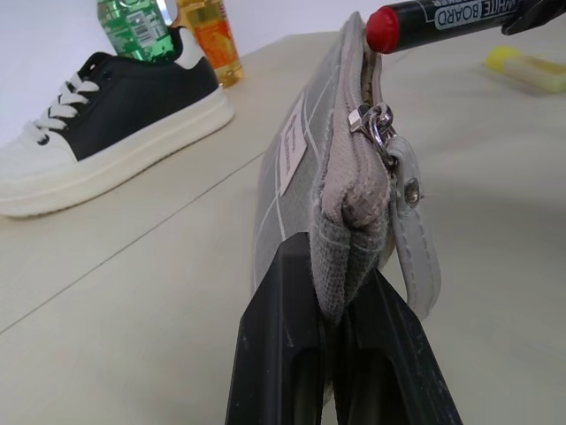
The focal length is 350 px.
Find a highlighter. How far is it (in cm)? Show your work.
Position in the image: (526, 70)
Opposite edges: (523, 81), (531, 56)
Apparent span = √((531 − 523)² + (81 − 56)²) = 26 px
Actual span ≈ 2.4 cm
Depth = focal length × actual span ÷ apparent span = 350 × 2.4 ÷ 26 = 32.3 cm
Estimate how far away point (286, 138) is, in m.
0.161
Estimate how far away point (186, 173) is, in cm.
33.2
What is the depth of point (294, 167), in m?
0.141
